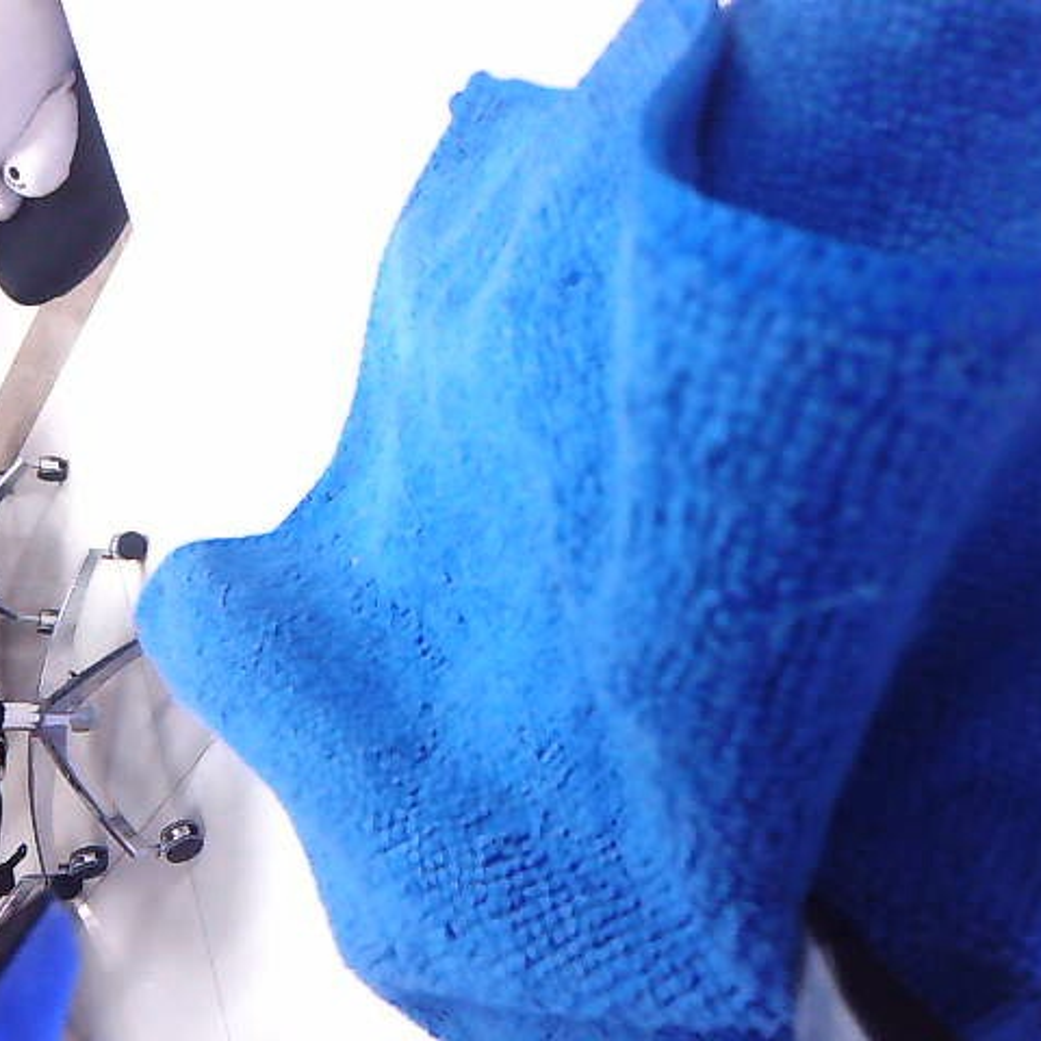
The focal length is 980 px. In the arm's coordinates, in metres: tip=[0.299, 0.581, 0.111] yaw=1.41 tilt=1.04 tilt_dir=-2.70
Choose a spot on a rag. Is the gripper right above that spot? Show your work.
Rag: pixel (679, 545)
Spot straight below the gripper: (628, 879)
Error right in the picture ≈ 0.023 m
Error up in the picture ≈ 0.034 m
Picture right, in the arm's axes = (cos(yaw), sin(yaw)) = (cos(1.41), sin(1.41)) = (0.160, 0.987)
Picture up, in the arm's axes = (-sin(yaw), cos(yaw)) = (-0.987, 0.160)
Move = error right * picture right + error up * picture up = 0.023 * (0.160, 0.987) + 0.034 * (-0.987, 0.160) = (-0.030, 0.028) m
New position = tip + move = (0.299, 0.581) + (-0.030, 0.028) = (0.269, 0.609) m
Length of the move = sqrt((-0.030)^2 + 0.028^2) = 0.041 m
Lined up (within 0.02 m)? 0.041 >= 0.02, so no
